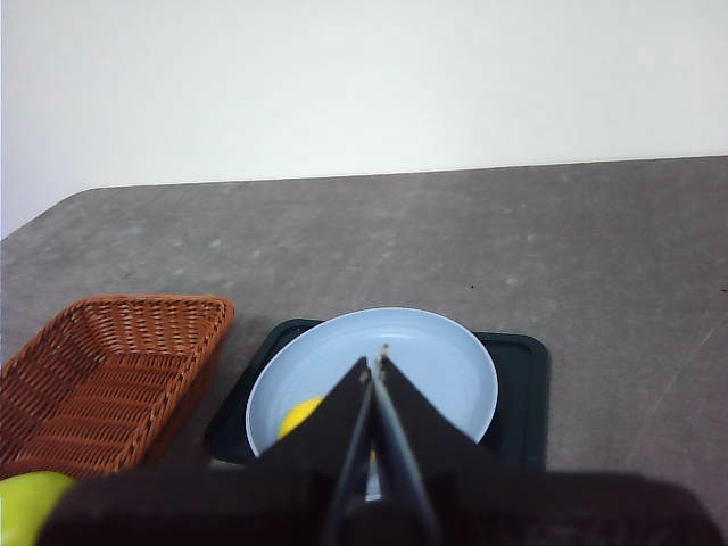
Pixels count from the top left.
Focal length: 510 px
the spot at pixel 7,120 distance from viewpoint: 94.5 centimeters
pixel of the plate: 443,365
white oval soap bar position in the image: No white oval soap bar in this image
